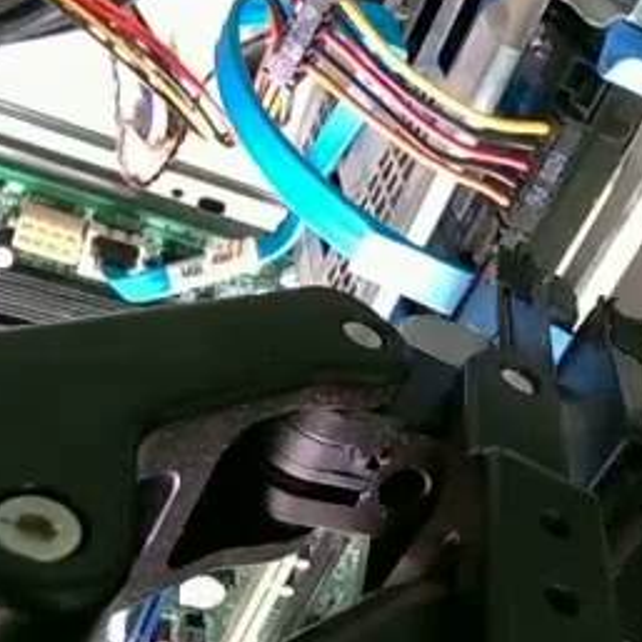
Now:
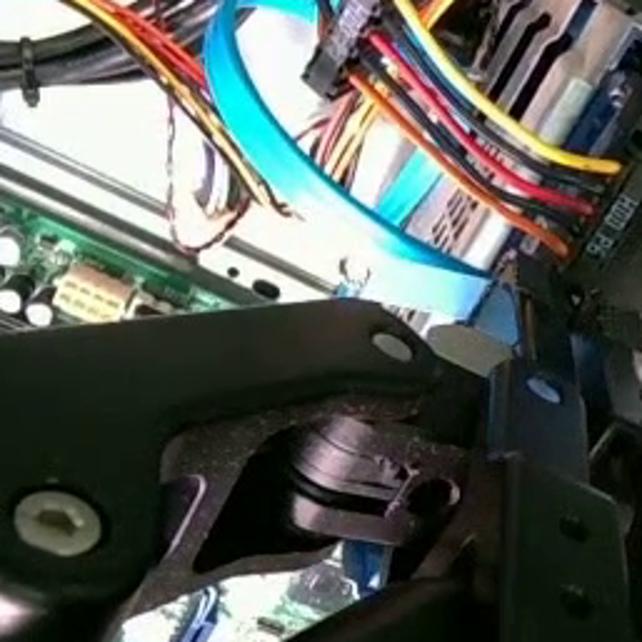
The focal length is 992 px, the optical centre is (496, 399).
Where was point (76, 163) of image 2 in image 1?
[10, 105]
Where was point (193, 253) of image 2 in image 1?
[141, 184]
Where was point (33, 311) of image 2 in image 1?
out of view
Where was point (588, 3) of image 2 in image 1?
out of view
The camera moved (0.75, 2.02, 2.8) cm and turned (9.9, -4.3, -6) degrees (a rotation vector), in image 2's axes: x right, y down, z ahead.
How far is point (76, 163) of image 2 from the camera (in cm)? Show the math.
Same point in image 1: (10, 105)
Lens distortion: small
Without the rotation = (10, 105) rotated by (-9.9, 4.3, 6) degrees = (138, 249)
Disparity in y = 249 − 163 = 86 px
Pixels from centre = 249 − 399 = -150 px
Depth = (focal length × move down − pixels from centre × move ahead) ÷ disparity = (992 × 2.02 − (-150) × 2.8) ÷ 86 = (2003.84 − (-420)) ÷ 86 = 2423.84 ÷ 86 = 28.2 cm
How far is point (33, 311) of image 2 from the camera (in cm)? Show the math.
Same point in image 1: out of view, so can't triangulate
Depth by eye ≈ 29.0 cm
